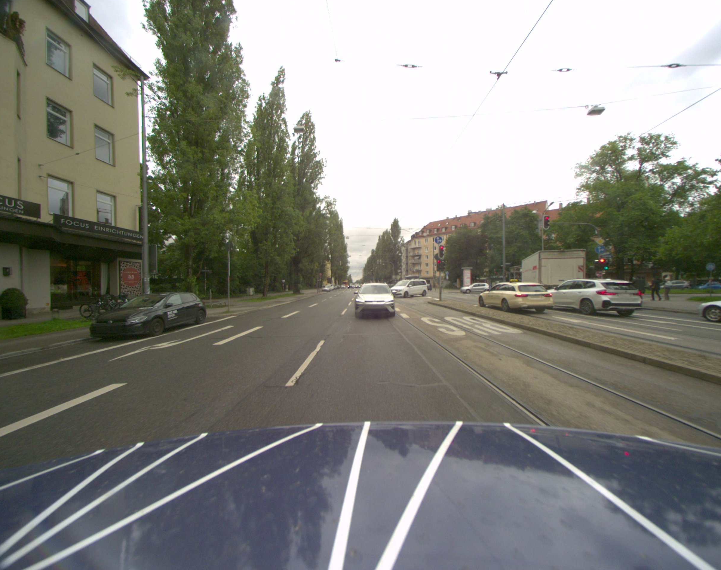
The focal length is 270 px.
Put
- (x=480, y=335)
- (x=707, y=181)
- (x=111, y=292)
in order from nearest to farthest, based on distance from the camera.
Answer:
(x=480, y=335) < (x=111, y=292) < (x=707, y=181)

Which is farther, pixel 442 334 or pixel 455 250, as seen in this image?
pixel 455 250

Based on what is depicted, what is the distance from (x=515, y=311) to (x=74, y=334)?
18.9 m

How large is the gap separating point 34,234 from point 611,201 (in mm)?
60881

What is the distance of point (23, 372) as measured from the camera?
6116 mm

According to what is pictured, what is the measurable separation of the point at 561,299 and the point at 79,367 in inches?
698

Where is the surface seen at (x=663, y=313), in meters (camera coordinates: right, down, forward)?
(15.80, 1.47, 13.66)

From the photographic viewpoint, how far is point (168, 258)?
28.9 metres

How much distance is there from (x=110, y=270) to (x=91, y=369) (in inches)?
715

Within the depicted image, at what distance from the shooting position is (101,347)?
8.47 metres

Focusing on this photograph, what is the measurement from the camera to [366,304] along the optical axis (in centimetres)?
1212

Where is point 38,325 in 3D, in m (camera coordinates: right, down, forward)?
(-13.57, 1.70, 11.88)

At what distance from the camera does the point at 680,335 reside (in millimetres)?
7416

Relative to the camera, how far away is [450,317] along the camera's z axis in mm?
12251

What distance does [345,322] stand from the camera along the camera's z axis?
11.5 m

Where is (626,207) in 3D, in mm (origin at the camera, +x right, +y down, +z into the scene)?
(40819, -11851, 40472)

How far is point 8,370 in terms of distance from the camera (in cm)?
633

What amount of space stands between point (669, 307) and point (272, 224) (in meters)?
30.6

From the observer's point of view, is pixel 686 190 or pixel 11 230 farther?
pixel 686 190

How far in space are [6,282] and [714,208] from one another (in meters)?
48.6

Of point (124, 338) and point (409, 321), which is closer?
point (124, 338)

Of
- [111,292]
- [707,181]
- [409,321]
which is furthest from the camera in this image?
[707,181]

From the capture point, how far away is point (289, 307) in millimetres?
20671
